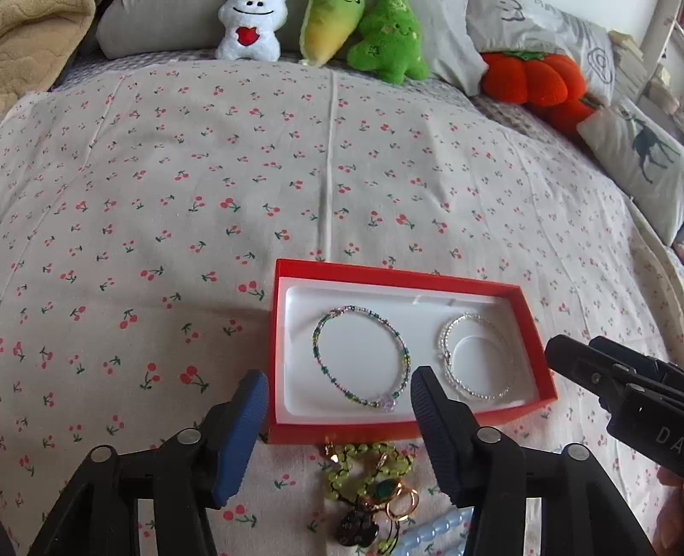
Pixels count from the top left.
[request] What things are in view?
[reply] Bracelets, an open box, plush toys, pillows, a cherry-print bedspread and black grippers
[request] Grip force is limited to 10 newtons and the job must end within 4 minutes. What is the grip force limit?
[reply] The grip force limit is 10 newtons.
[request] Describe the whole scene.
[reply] A bed is covered with a pale cherry-print cloth, with plush toys and pillows along the far side. An open red box with a white inside holds two beaded bracelets, and more jewelry lies on the cloth in front of it. Black gripper parts reach in from the bottom and the right.
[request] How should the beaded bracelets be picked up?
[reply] Gently, without pulling on the strand
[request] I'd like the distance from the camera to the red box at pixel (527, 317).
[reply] about 20.2 cm
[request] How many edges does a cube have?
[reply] Twelve edges
